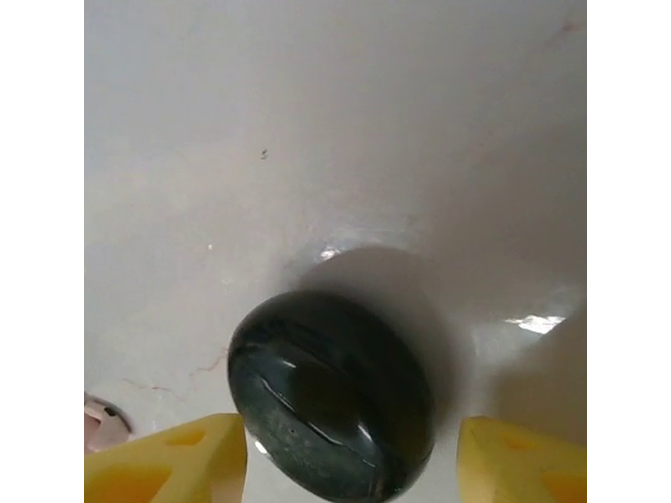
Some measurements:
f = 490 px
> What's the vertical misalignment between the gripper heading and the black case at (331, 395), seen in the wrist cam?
Roughly 1.0 cm up.
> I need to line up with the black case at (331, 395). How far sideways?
For the black case at (331, 395): 0.4 cm left.
